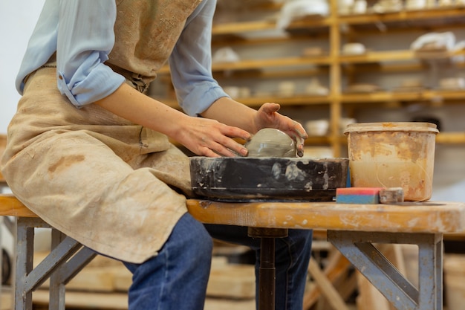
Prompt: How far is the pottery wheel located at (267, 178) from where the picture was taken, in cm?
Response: 205 centimetres.

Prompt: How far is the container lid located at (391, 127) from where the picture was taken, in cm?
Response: 219 centimetres.

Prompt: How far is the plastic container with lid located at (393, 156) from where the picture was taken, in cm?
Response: 218 centimetres.

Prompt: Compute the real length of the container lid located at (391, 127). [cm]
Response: 21 centimetres.

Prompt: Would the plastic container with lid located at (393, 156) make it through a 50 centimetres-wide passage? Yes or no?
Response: Yes.

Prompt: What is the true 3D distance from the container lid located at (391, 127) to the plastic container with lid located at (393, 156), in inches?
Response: 3 inches.

